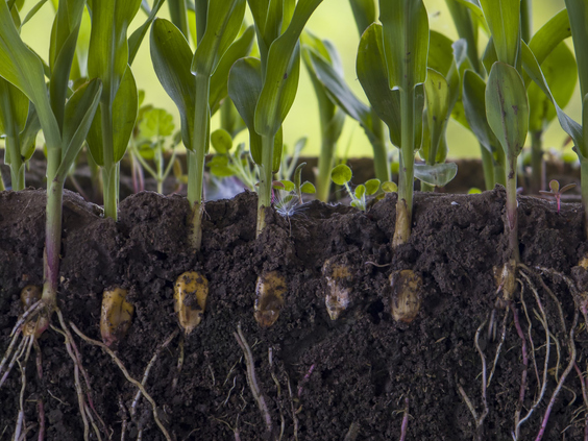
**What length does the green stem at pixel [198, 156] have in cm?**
I'd put the green stem at pixel [198, 156] at 4 centimetres.

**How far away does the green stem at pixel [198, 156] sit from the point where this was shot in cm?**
The green stem at pixel [198, 156] sits about 23 centimetres away.

